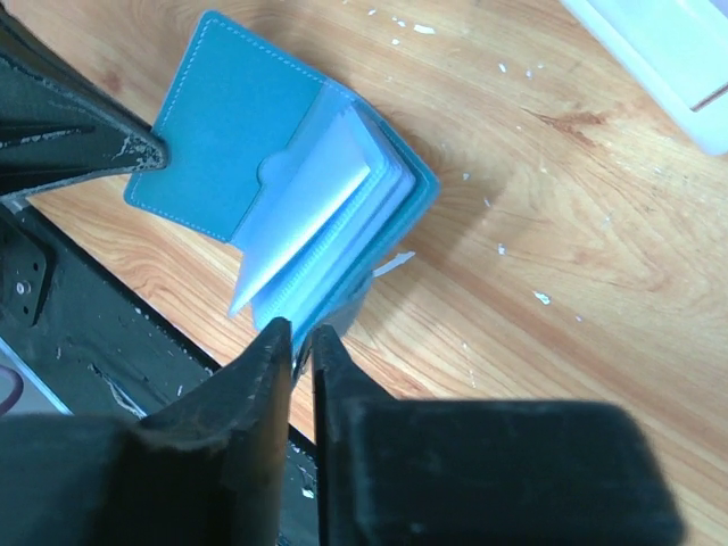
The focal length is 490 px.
Q1. Next, the distance between the spot at pixel (479,431) and the spot at pixel (105,405).
a: 14.7 in
b: 21.9 in
A1. a

Q2. From where the camera sits, does the spot at pixel (109,183) lie nearer than the spot at pixel (424,362)?
a: Yes
b: No
A2. b

Q3. Estimate the camera's range to the spot at pixel (479,431).
a: 0.7 in
b: 1.3 in
c: 2.5 in
A3. b

Q4. What is the distance between the camera and the spot at pixel (345,243)?
a: 7.2 in
b: 3.9 in
A4. a

